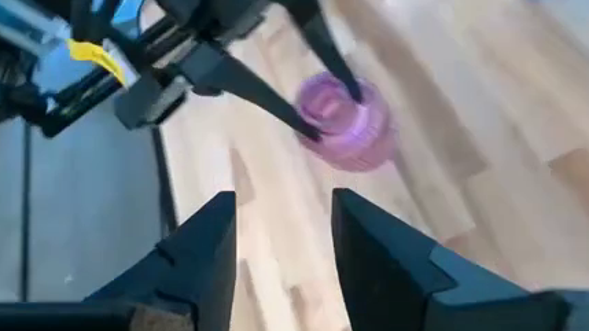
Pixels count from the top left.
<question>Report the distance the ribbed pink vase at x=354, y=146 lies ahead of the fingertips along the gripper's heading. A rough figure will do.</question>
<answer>14 centimetres</answer>
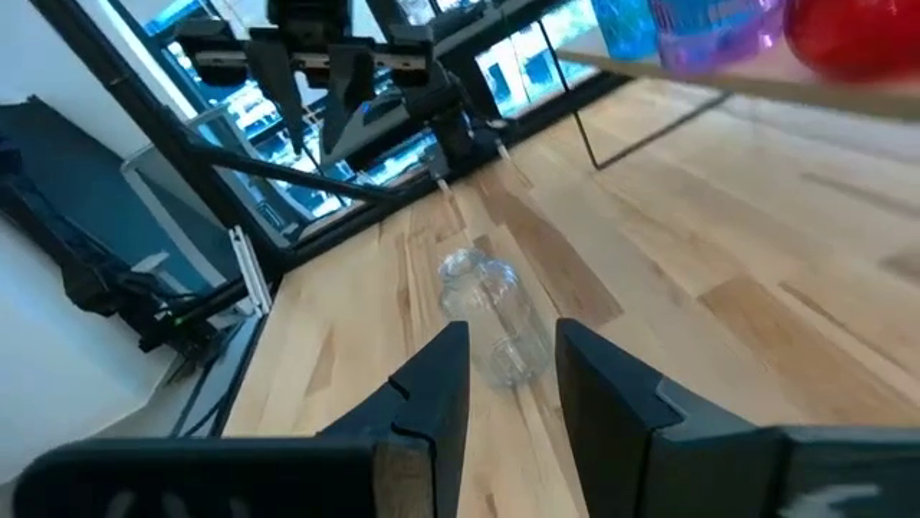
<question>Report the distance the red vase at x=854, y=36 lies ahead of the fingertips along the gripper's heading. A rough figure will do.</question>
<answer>10 centimetres</answer>
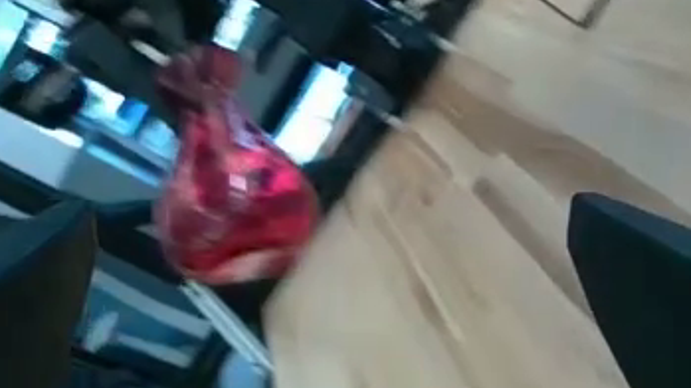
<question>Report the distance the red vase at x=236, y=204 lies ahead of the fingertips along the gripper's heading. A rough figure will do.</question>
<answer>13 centimetres</answer>
